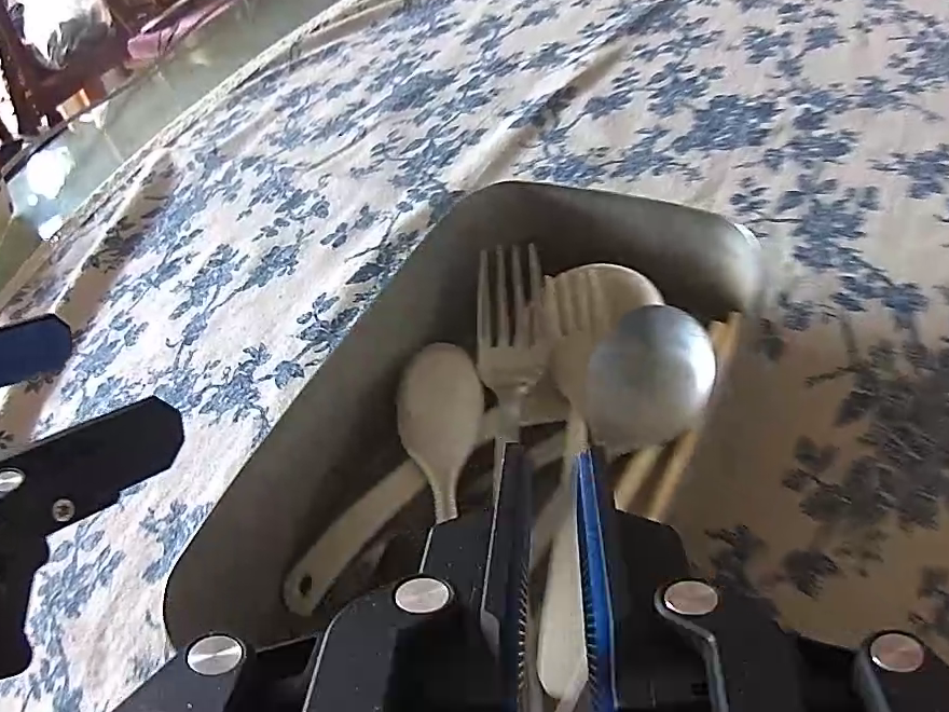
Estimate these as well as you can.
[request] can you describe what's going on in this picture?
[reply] a black gripper with a bit of blue on it is reaching over a grey container holding forks, spoons and other utensils. the container sits on a pale cloth with a blue floral pattern. part of a shiny surface and some clutter show in the top left corner.
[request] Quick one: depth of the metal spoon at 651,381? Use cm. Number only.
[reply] 21.4
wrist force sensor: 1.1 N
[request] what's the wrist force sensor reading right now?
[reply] the wrist force sensor reads 1.1 N.
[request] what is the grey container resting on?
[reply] it's resting on a pale cloth with a blue floral print.
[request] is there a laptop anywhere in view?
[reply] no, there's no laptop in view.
